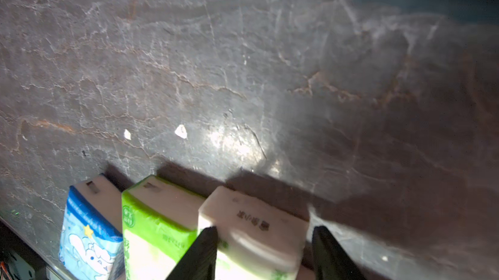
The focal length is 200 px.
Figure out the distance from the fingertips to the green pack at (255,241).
0.5 centimetres
